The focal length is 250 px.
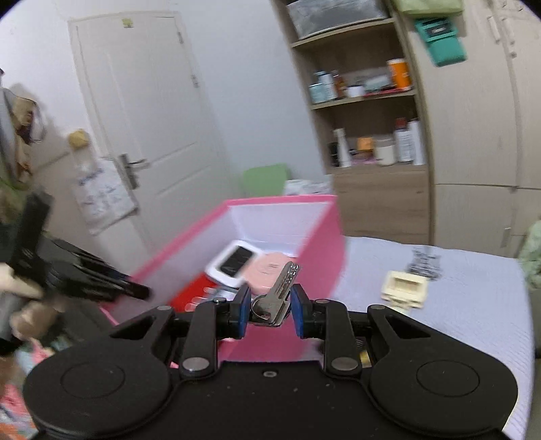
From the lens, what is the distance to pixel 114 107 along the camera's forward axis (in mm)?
1062

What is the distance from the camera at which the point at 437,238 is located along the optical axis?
937 mm

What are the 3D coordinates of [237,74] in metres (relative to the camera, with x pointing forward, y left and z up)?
(1.394, 0.208, 1.043)

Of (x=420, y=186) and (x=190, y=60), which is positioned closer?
(x=420, y=186)

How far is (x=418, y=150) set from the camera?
887mm

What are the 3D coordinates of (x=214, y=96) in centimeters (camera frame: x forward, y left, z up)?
(156.9, 38.9, 98.1)

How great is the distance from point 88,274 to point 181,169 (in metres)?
1.385

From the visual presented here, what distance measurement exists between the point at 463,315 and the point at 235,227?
40.2 centimetres

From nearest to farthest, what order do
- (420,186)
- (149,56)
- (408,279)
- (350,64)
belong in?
(408,279)
(420,186)
(350,64)
(149,56)

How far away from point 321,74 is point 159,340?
120.3cm

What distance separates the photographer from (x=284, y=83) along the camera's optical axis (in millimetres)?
1297

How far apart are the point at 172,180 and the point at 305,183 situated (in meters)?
0.807

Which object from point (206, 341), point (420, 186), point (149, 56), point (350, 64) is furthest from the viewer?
point (149, 56)

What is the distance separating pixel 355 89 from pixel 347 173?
15.39 inches

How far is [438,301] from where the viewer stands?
256 mm

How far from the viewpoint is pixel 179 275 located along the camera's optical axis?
36.5cm

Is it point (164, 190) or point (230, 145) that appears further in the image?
point (230, 145)

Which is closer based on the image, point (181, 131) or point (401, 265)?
point (401, 265)

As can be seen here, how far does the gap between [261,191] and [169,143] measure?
2.429 ft

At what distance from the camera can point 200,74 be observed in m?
1.504

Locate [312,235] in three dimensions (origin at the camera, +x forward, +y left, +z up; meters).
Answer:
(0.270, -0.048, -0.002)

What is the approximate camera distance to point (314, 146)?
1439 millimetres

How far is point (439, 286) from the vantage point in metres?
0.274
